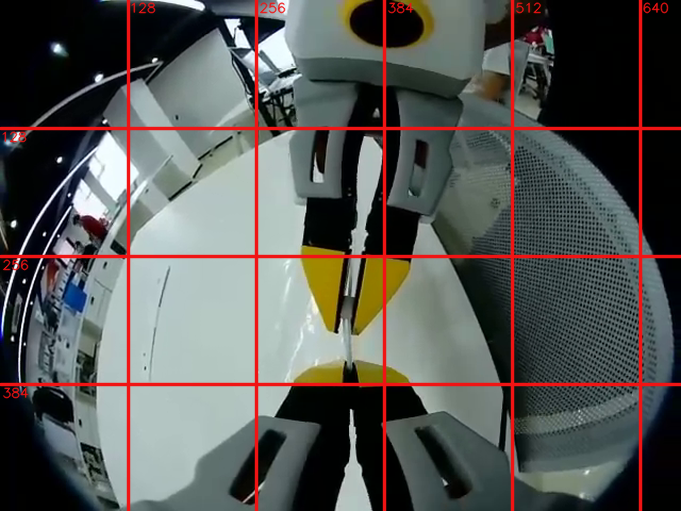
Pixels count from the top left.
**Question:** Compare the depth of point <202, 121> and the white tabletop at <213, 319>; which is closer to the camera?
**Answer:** the white tabletop at <213, 319>

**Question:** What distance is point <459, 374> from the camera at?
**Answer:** 7.1 inches

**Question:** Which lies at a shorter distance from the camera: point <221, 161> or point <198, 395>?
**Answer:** point <198, 395>

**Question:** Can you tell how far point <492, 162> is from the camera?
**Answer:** 7.9 inches

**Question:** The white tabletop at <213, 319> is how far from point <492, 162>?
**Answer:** 17.9 inches

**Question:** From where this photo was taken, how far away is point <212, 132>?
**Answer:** 68.2 inches

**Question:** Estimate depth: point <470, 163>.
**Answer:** 9.1 inches

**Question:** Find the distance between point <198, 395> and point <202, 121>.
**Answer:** 199.7 inches

